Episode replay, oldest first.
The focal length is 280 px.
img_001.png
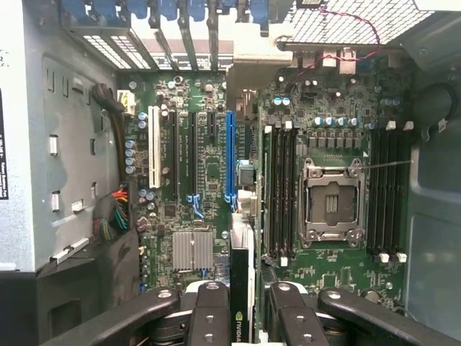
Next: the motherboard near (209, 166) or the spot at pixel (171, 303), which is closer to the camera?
the spot at pixel (171, 303)
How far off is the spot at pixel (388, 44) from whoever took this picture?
27.6 cm
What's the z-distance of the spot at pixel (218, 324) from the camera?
8.0 cm
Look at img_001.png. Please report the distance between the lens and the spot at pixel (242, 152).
31.3 cm
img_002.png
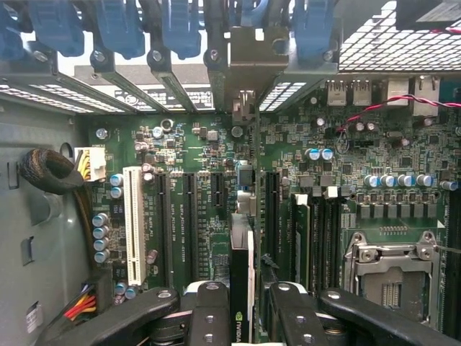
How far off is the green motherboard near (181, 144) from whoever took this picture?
21.1 cm
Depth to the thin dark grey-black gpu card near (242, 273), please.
13.7 cm
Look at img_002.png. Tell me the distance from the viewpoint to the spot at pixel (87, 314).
19.1 cm
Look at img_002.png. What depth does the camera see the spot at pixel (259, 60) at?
9.7 cm
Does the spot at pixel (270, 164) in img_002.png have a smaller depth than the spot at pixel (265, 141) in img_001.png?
yes
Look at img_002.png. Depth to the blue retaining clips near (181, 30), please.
8.8 cm
